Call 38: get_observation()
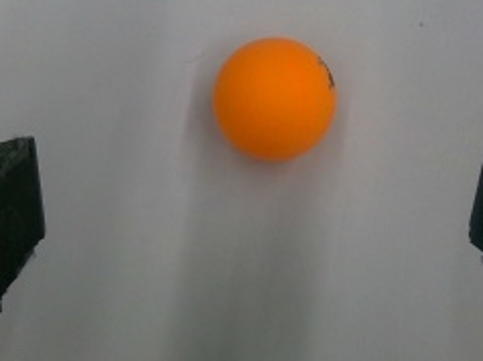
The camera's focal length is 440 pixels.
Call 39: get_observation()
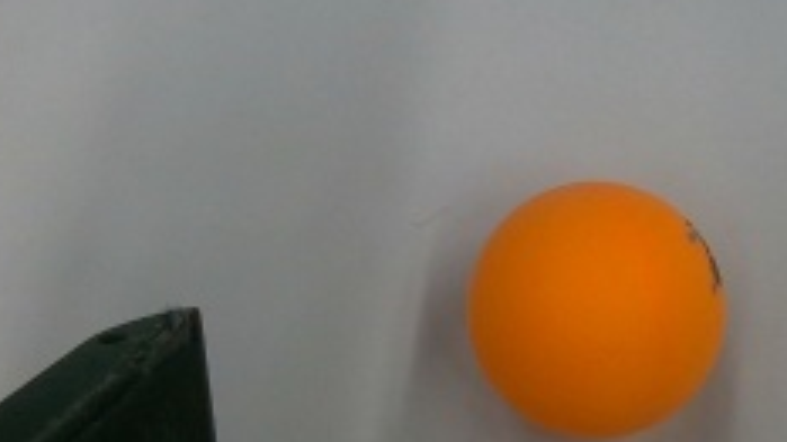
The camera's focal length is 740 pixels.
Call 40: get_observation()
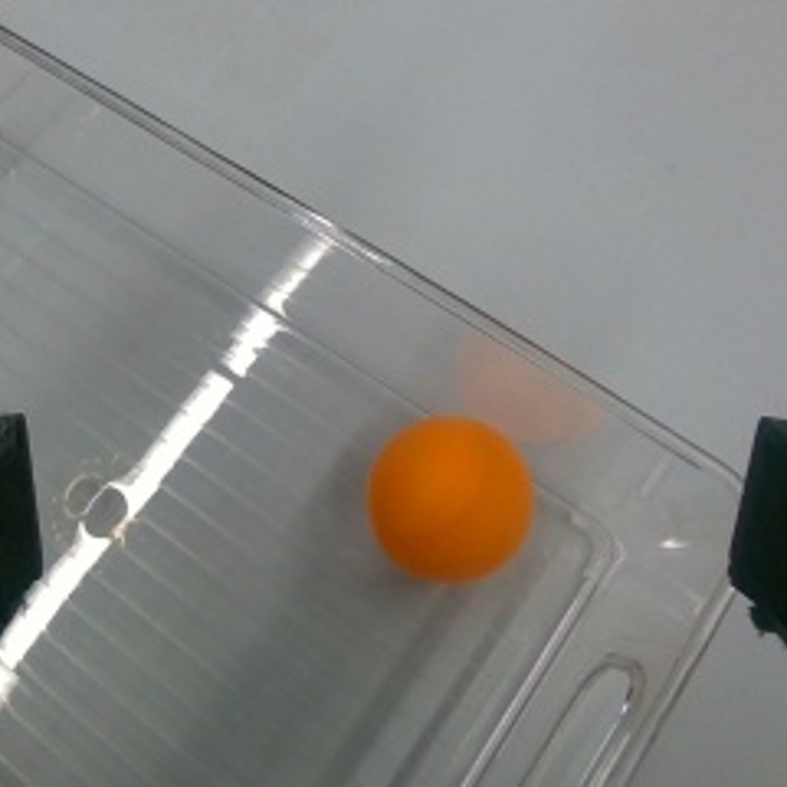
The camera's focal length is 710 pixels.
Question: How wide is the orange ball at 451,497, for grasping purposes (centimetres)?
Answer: 3.9

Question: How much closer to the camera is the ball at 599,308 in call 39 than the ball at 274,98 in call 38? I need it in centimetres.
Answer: 3.0

